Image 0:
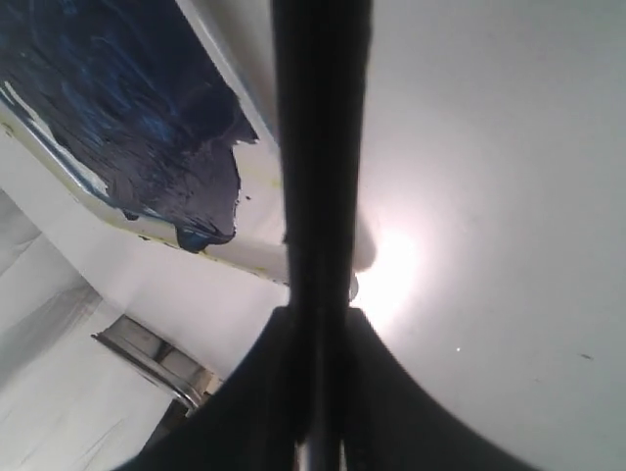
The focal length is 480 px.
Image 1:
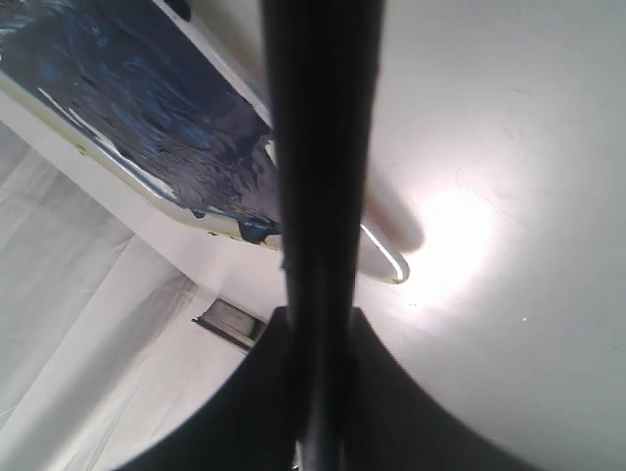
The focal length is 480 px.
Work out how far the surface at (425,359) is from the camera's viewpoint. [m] Approximately 0.410m
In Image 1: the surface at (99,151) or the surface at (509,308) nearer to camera The surface at (509,308)
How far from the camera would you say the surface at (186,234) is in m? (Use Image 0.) Approximately 0.313m
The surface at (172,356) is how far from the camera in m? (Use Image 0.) Approximately 0.877m
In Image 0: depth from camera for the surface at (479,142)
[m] Approximately 0.129m
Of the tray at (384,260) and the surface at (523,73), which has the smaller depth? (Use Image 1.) The surface at (523,73)
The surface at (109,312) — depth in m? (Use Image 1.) Approximately 0.876m
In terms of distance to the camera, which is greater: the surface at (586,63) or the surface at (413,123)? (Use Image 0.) The surface at (413,123)
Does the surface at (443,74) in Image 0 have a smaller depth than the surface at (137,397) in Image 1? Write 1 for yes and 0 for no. 1
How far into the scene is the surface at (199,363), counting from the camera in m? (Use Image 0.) Approximately 0.869m
